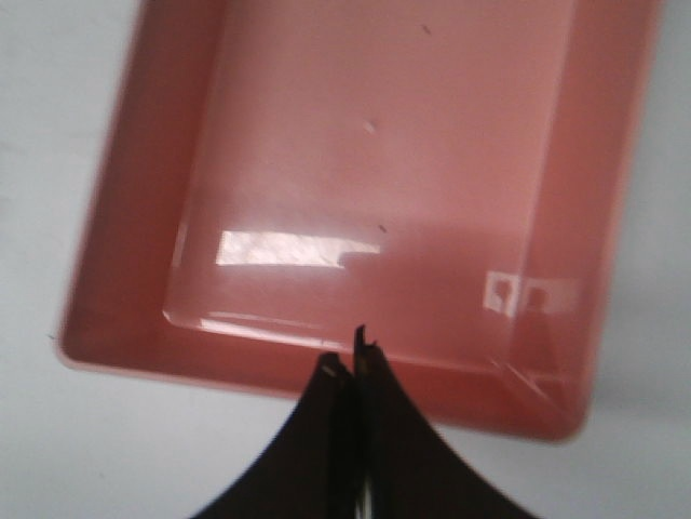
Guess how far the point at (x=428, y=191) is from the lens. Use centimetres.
33.8

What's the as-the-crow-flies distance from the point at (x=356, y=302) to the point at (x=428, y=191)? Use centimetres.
8.3

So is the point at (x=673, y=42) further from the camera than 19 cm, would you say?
yes

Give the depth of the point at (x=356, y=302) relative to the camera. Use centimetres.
33.4

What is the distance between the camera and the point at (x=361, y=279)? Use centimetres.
33.5

